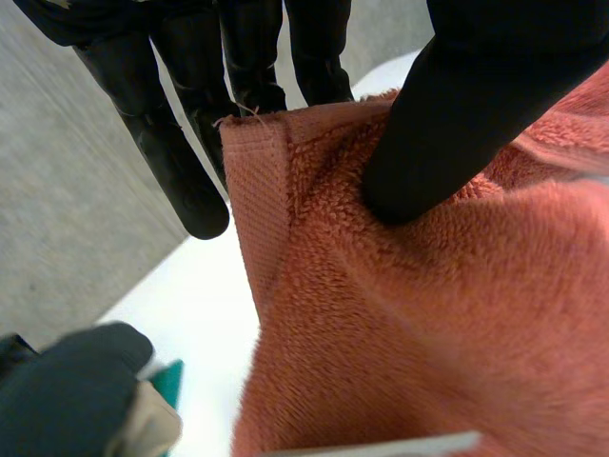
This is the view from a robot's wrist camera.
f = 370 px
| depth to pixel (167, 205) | 644 mm |
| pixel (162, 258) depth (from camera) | 643 mm |
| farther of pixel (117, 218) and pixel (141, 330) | Pixel (117, 218) |
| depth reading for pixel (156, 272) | 612 mm |
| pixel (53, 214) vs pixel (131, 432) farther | Pixel (53, 214) |
